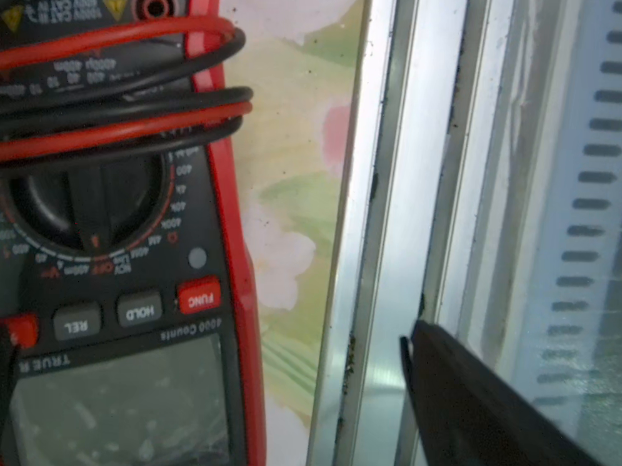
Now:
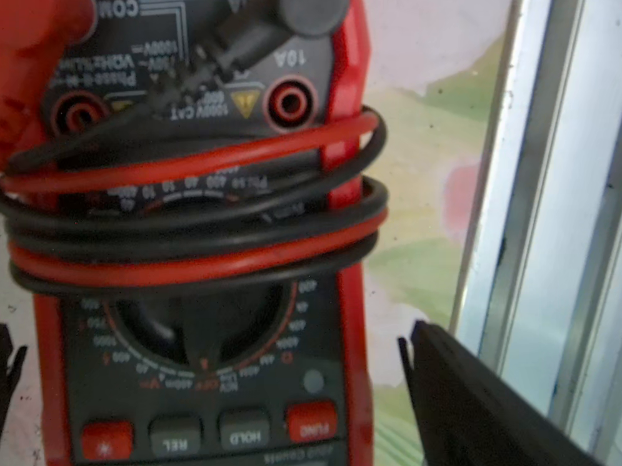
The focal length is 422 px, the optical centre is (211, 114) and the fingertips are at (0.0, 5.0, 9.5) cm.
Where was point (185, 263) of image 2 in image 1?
[65, 135]
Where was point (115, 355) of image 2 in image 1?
[15, 247]
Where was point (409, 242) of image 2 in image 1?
[295, 175]
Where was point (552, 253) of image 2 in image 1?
[412, 182]
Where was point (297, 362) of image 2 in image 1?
[181, 241]
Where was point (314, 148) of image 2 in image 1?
[177, 39]
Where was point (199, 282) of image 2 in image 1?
[79, 152]
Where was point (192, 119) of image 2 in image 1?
[71, 22]
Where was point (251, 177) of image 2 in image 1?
[126, 73]
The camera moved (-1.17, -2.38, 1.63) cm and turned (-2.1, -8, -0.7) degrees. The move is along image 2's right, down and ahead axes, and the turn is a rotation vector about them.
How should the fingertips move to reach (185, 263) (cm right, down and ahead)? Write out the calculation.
Same point in image 1: (65, 135)
Lens distortion: small
Without the rotation = (65, 135) rotated by (2.1, 8, 0.7) degrees = (128, 118)
Disparity in y = 118 - 263 = -145 px
Pixels from centre = 118 - 114 = 4 px
Depth = (focal length * move down - pixels from centre * move ahead) / disparity = (422 * (-2.38) - 4 * 1.63) / (-145) = (-1004.36 - 6.52) / (-145) = -1010.88 / (-145) = 7.0 cm
Right of the camera: about -0.4 cm
Down from the camera: about 2.3 cm
Offset = (right, down, depth) - fingertips = (-0.4, 2.3, 7.0) - (0.0, 5.0, 9.5) = (-0.4, -2.7, -2.5) cm
If I closed now, would that point be between the fingertips? no
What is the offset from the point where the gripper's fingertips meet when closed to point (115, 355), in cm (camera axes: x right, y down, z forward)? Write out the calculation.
Same point in image 1: (15, 247)
Lens distortion: small
Without the rotation = (15, 247) rotated by (2.1, 8, 0.7) degrees = (83, 222)
Disparity in y = 222 - 355 = -133 px
Pixels from centre = 222 - 114 = 108 px
Depth = (focal length * move down - pixels from centre * move ahead) / disparity = (422 * (-2.38) - 108 * 1.63) / (-133) = (-1004.36 - 176.04) / (-133) = -1180.4 / (-133) = 8.9 cm
Right of the camera: about -2.0 cm
Down from the camera: about 4.7 cm
Offset = (right, down, depth) - fingertips = (-2.0, 4.7, 8.9) - (0.0, 5.0, 9.5) = (-2.0, -0.3, -0.6) cm
If I closed now, would that point be between the fingertips? maybe
